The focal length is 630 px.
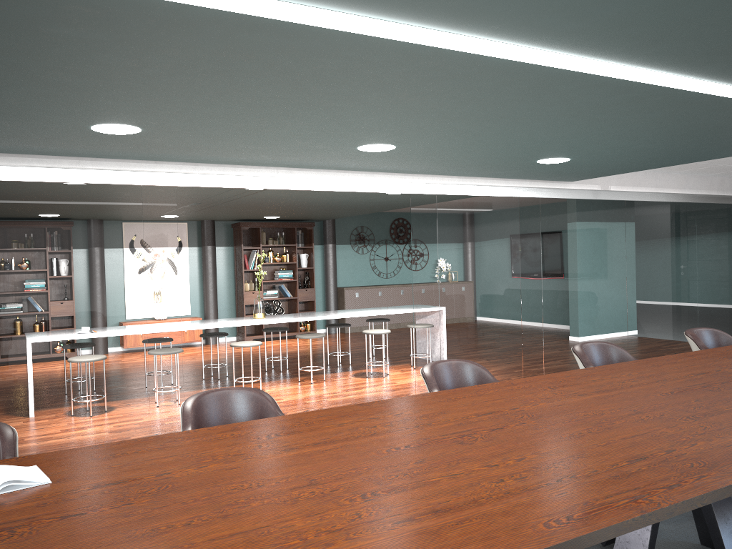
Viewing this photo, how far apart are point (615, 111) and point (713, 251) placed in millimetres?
5429

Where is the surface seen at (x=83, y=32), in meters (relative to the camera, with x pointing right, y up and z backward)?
(-0.87, 0.75, -1.96)

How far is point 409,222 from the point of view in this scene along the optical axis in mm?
12523

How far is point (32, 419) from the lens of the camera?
4121mm

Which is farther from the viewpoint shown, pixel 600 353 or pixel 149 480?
pixel 600 353

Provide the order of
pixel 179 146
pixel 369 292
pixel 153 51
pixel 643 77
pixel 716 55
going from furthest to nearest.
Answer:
pixel 369 292, pixel 179 146, pixel 643 77, pixel 716 55, pixel 153 51

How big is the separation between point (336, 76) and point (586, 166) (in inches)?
135

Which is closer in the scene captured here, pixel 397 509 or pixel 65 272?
pixel 397 509

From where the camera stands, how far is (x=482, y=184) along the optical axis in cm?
585

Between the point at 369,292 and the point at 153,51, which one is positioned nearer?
the point at 153,51

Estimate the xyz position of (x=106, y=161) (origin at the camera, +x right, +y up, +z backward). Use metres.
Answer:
(-1.74, 0.75, -4.25)

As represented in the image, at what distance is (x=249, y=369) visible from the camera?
784cm

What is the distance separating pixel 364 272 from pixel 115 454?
1007 centimetres

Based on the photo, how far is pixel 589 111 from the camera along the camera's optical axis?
3252 millimetres

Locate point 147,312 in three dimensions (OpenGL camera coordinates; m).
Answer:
(-1.54, -0.27, -4.48)

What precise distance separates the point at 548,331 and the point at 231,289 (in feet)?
19.8

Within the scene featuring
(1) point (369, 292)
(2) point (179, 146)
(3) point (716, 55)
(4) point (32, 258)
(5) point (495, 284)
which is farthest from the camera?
(1) point (369, 292)

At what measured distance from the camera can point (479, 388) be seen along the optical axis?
2886mm

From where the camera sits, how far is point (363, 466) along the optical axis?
6.04ft

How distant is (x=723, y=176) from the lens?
7.65 meters

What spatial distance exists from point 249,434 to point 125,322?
253 cm

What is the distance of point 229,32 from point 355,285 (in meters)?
10.0

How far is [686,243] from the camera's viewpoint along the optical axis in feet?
24.6
